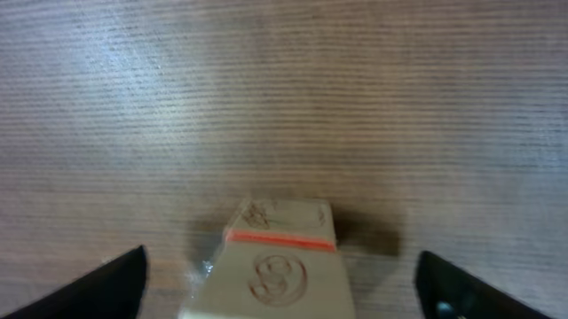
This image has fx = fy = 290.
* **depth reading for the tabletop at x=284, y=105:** 9.9 cm.
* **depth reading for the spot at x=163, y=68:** 10.1 cm.
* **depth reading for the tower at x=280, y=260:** 6.6 cm.
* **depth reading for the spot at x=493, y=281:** 10.3 cm.
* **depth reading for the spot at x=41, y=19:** 10.2 cm.
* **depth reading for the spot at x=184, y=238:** 11.3 cm.
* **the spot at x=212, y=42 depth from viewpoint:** 9.7 cm.
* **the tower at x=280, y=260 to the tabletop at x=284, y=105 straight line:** 5.3 cm.
